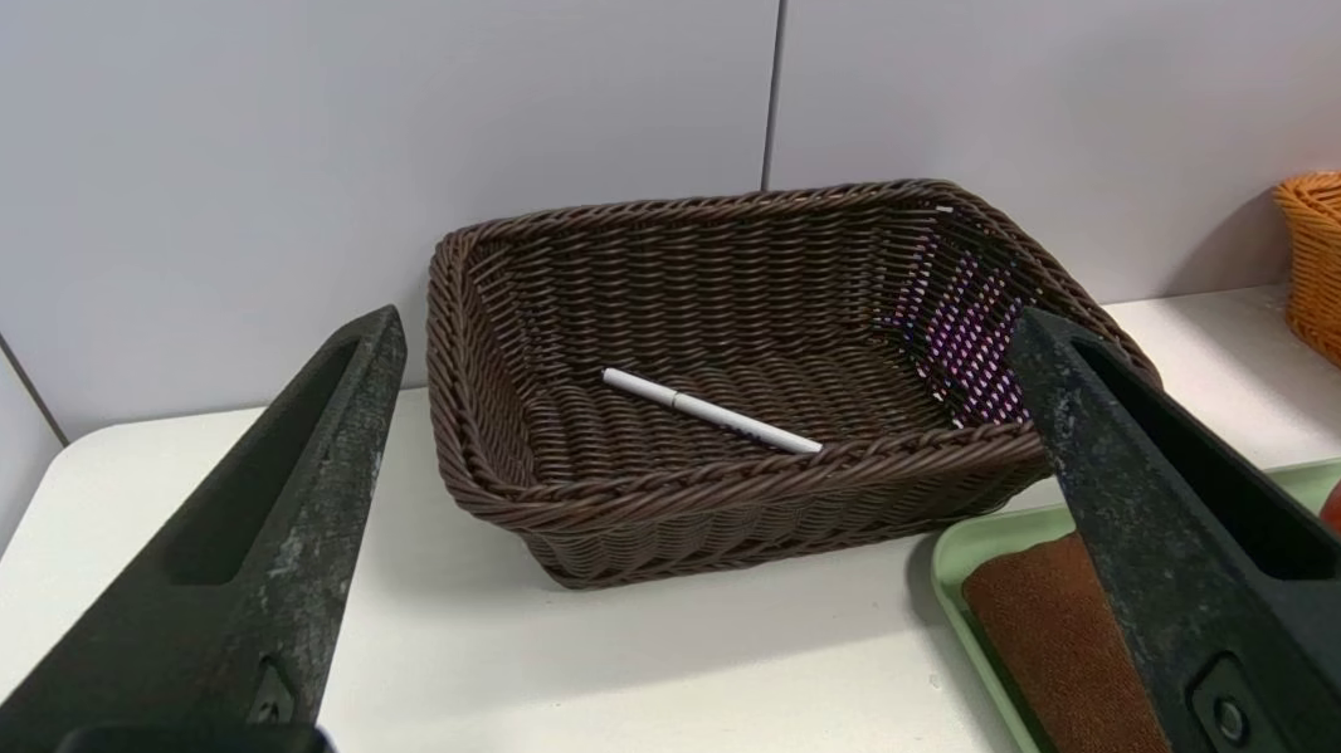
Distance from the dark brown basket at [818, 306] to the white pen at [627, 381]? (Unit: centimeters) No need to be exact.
12cm
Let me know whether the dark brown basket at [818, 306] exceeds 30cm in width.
no
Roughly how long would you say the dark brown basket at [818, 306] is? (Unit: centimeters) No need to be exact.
30cm
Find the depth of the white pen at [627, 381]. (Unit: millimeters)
458mm
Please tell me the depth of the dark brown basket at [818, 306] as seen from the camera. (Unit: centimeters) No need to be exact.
48cm
